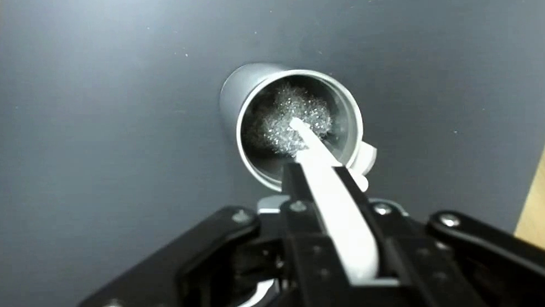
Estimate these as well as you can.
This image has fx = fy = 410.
What distance is there between the white handle @ (x=340, y=211) and pixel (x=405, y=223), in m? Just the number.
Answer: 0.020
What distance is there between pixel (x=81, y=238) and pixel (x=444, y=154), in m? Just the number.
Answer: 0.476
What distance is there between pixel (x=25, y=236) and pixel (x=209, y=118), in m? Just the number.
Answer: 0.272
What distance is there between pixel (x=535, y=153) and pixel (x=56, y=126), in m? Just the number.
Answer: 0.610
Range to the white handle @ (x=340, y=211), in m? Just the number.
Answer: 0.132
Distance of pixel (x=56, y=126) from the lens, in m? Just the number.
Answer: 0.463
Check if pixel (x=25, y=236) is closer to camera than pixel (x=535, y=153).
Answer: Yes.
Pixel (x=209, y=118) closer than 0.9 m to the lens?
Answer: Yes.
